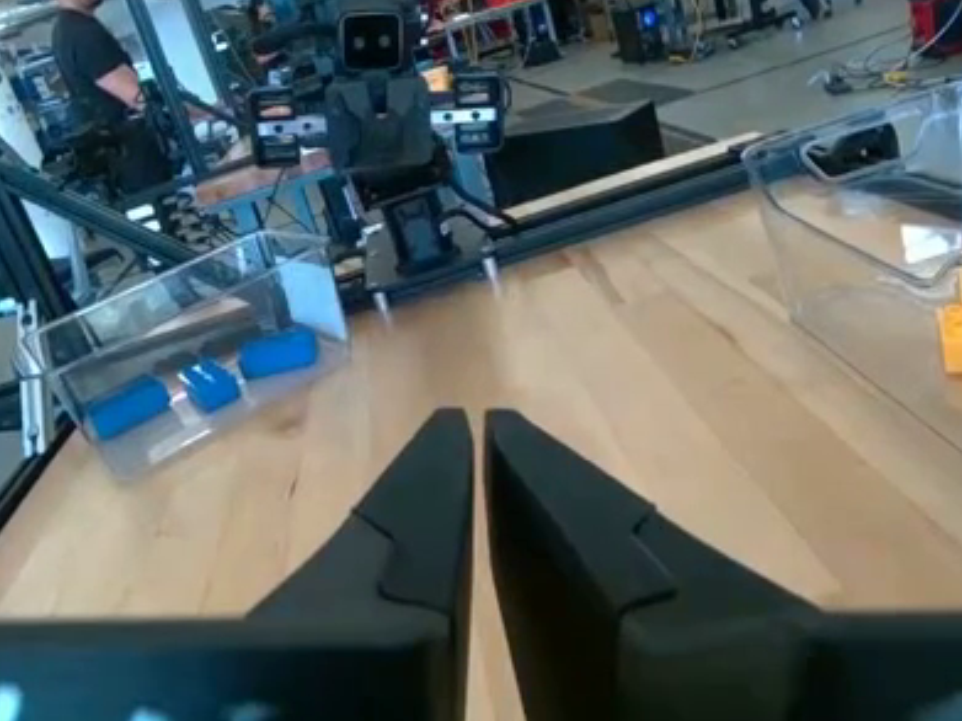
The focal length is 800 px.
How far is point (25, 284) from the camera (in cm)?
74.3
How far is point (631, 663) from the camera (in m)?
0.06
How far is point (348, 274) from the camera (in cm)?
82.5
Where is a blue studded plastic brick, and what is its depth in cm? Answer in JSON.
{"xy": [279, 353], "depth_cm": 67.7}
